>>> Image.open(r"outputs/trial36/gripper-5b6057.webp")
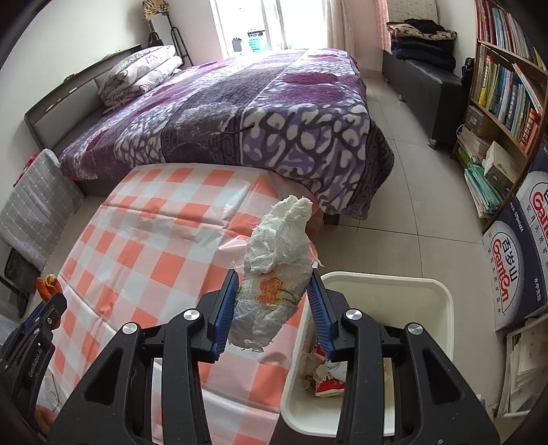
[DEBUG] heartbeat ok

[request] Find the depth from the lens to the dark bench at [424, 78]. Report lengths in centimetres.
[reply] 68.9 centimetres.
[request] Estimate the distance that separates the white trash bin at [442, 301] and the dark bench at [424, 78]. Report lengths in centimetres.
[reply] 112.5 centimetres.
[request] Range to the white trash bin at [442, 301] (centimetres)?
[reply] 22.2 centimetres.
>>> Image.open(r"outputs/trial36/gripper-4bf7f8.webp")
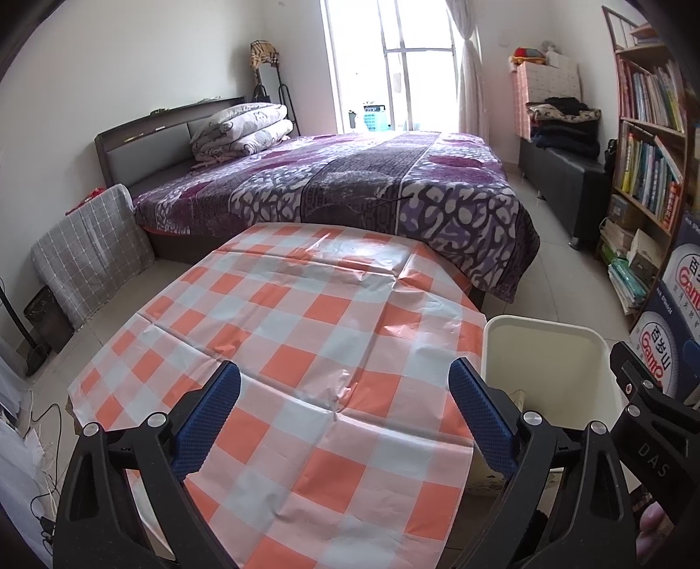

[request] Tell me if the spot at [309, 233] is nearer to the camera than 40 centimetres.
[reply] No.
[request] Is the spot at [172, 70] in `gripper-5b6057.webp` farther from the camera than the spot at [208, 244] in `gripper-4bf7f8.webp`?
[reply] Yes.
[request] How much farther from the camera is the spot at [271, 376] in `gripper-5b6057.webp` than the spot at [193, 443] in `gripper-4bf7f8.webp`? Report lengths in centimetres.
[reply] 13.9 centimetres.
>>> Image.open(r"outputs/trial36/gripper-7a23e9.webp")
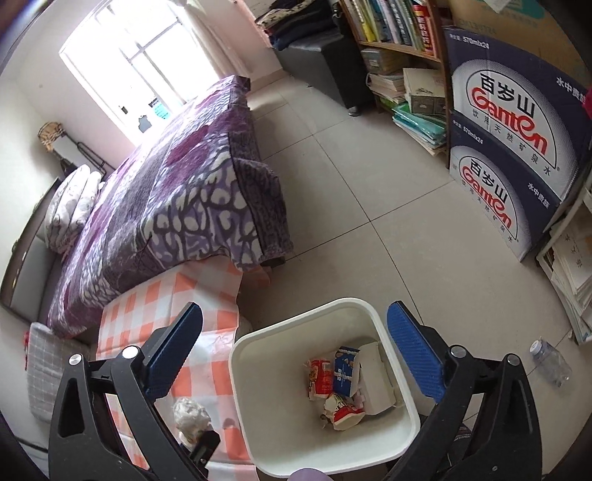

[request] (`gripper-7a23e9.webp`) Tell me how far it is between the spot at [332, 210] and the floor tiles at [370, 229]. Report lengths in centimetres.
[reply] 15.0 centimetres.
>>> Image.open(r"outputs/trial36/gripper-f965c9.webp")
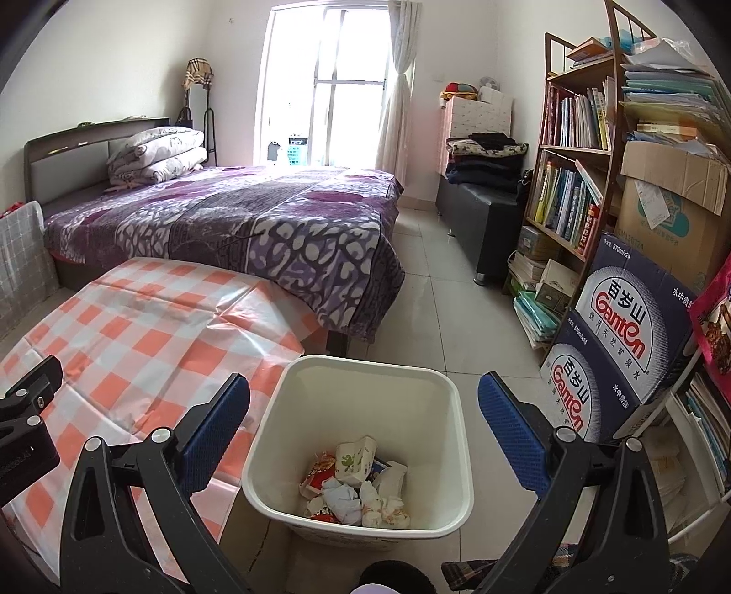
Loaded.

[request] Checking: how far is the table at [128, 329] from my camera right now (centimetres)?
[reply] 35.3 centimetres.
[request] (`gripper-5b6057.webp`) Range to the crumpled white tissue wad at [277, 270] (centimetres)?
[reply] 10.4 centimetres.
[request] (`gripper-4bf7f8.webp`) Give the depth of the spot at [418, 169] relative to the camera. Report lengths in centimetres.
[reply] 68.3 centimetres.
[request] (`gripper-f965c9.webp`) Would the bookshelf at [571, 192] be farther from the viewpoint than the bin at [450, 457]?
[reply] Yes.
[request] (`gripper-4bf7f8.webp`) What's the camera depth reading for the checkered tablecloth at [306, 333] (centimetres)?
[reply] 36.9 centimetres.
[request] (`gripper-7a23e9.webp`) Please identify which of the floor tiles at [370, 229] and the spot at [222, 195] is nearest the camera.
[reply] The spot at [222, 195].
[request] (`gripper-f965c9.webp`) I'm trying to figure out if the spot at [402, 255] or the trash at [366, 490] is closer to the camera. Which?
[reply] The trash at [366, 490].
